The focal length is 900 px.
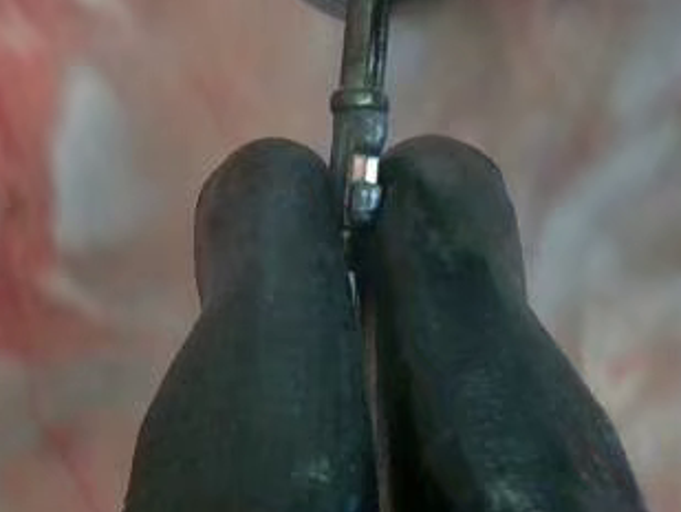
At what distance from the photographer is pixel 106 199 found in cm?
19.1

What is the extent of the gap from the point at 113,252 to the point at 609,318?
18.8 centimetres

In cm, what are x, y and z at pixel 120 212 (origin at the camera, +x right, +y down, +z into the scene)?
(-4.9, -0.9, 19.4)

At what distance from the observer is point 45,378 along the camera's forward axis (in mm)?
202

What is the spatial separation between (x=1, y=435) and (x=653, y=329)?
23.3 centimetres

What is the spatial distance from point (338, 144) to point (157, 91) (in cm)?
9.8

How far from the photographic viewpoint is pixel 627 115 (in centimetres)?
27.9

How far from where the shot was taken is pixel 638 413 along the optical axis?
1.139 feet

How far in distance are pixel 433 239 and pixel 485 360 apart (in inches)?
0.71

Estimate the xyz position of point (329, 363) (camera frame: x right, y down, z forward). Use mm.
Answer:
(-1, 8, 67)

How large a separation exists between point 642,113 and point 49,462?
0.20m

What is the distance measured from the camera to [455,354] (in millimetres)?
67

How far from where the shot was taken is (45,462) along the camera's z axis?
213 millimetres

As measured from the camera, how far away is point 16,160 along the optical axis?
6.91 inches

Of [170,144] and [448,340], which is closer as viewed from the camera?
[448,340]

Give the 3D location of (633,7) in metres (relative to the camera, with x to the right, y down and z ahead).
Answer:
(0.085, -0.072, 0.260)

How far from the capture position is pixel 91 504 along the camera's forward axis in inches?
8.96

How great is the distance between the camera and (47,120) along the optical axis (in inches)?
6.90

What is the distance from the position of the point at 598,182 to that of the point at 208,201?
21.0 centimetres
